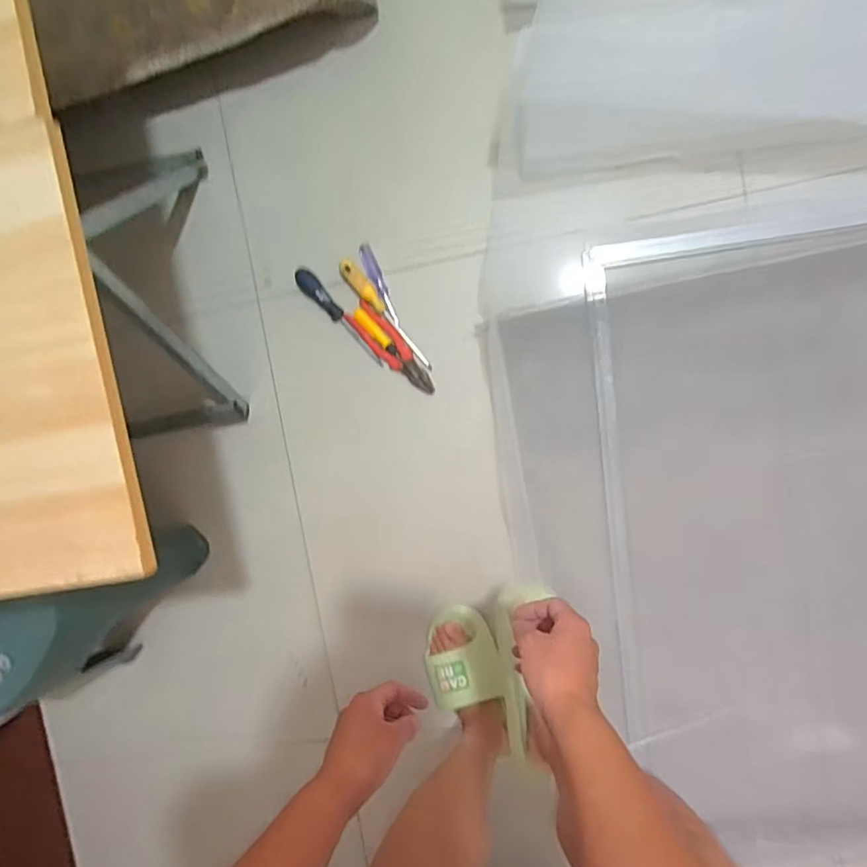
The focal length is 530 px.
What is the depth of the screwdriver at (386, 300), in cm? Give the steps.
Edges: (365, 243), (428, 370)
Real size across the view ~ 24.0 cm
Size in pixels = sqrt((428 - 365)**2 + (370 - 243)**2) = 142 px
Depth = focal length * real size / size in pixels = 530 * 24.0 / 142 = 89.6 cm
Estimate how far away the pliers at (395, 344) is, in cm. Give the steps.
Edges: (353, 310), (434, 391)
Real size across the view ~ 19.3 cm
Size in pixels = sqrt((434 - 353)**2 + (391 - 310)**2) = 115 px
Depth = focal length * real size / size in pixels = 530 * 19.3 / 115 = 88.9 cm
